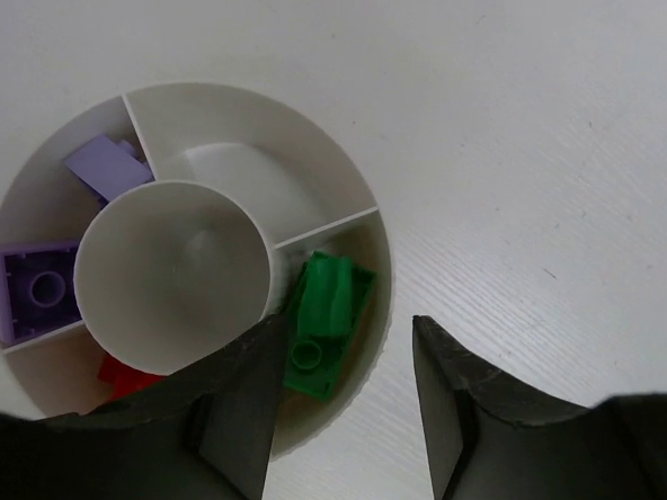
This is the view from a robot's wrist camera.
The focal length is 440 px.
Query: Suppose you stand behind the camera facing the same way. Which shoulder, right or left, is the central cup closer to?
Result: left
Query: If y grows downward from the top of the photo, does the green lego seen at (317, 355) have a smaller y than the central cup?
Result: no
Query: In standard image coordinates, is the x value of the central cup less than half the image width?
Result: yes
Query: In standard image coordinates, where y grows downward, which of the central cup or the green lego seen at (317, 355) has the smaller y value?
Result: the central cup
